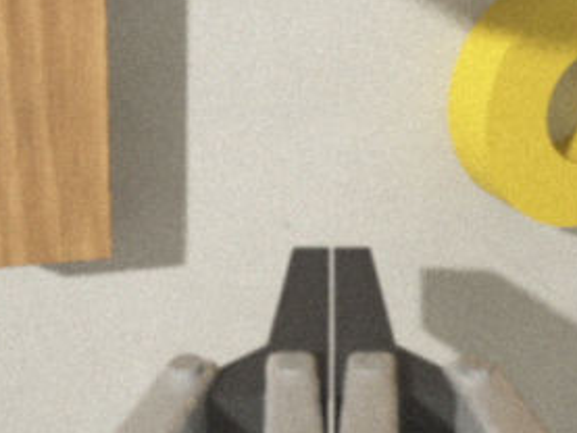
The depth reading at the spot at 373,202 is 7.6 inches.
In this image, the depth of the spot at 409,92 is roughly 7.3 inches.
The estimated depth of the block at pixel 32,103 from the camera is 5.6 inches.
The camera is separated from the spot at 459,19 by 7.1 inches.
